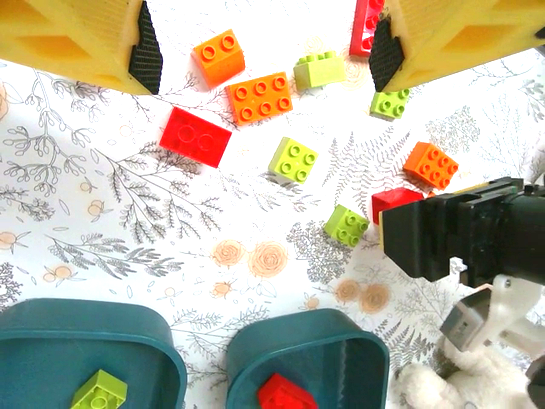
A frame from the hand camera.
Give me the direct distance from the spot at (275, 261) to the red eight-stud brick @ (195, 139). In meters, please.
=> approximately 0.145 metres
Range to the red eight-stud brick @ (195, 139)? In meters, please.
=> approximately 0.256 metres
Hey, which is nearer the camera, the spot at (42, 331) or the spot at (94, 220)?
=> the spot at (42, 331)
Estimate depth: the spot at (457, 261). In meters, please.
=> approximately 0.411 metres
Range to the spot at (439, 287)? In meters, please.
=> approximately 0.414 metres
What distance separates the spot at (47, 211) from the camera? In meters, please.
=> approximately 0.259 metres
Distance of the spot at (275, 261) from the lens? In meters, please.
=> approximately 0.333 metres
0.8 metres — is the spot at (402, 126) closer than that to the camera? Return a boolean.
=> true
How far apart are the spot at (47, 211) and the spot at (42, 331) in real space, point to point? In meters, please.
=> approximately 0.091 metres
